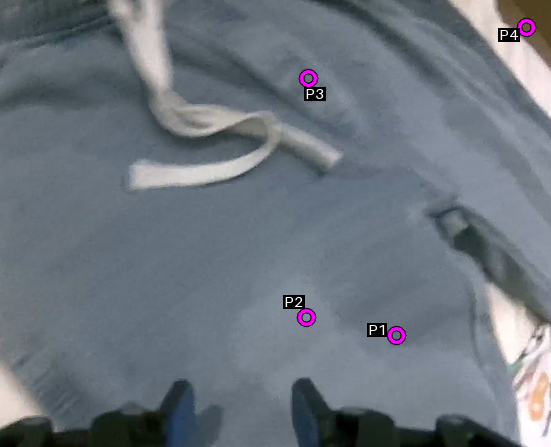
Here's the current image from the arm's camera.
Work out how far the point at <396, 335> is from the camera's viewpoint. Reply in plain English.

The point at <396, 335> lies at roughly 296 millimeters from the camera.

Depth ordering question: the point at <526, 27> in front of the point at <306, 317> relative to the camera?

no

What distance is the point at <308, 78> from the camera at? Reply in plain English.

The point at <308, 78> is at a depth of 321 millimeters.

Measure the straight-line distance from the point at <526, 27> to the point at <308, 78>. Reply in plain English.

Straight-line distance, the point at <526, 27> to the point at <308, 78>: 624 millimeters.

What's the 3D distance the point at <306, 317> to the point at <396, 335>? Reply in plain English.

A straight line from the point at <306, 317> to the point at <396, 335> would be 72 millimeters long.

